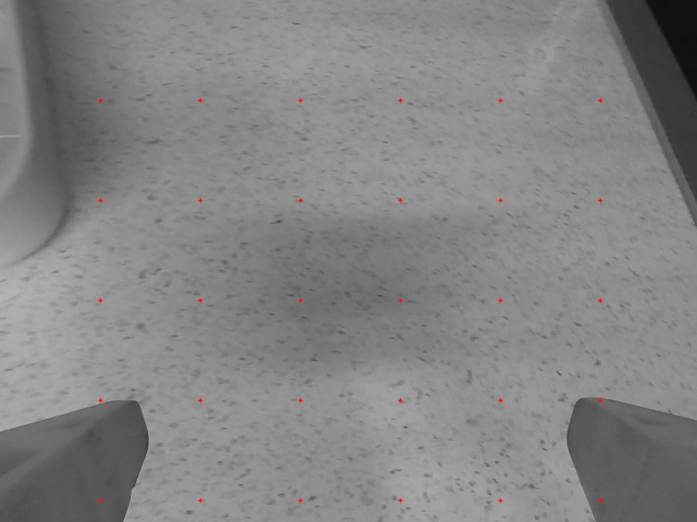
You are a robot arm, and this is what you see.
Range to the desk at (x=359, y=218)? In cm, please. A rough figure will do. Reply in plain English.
It's roughly 28 cm from the lens.
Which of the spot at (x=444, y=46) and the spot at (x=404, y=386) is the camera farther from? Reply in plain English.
The spot at (x=444, y=46) is further away.
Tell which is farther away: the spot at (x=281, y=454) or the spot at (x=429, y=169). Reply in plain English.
The farther one is the spot at (x=429, y=169).
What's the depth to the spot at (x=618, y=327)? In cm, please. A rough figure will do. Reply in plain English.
Approximately 28 cm.
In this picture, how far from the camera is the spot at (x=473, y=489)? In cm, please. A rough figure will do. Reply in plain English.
Close to 23 cm.
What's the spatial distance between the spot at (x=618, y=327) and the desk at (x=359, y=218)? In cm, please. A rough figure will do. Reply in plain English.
They're about 18 cm apart.
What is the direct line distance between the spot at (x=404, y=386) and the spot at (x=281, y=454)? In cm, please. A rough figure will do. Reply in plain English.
Close to 8 cm.
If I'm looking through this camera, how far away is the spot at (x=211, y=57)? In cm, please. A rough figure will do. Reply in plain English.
The spot at (x=211, y=57) sits about 32 cm away.
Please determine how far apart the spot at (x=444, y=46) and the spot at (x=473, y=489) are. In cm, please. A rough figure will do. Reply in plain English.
Somewhere around 34 cm.
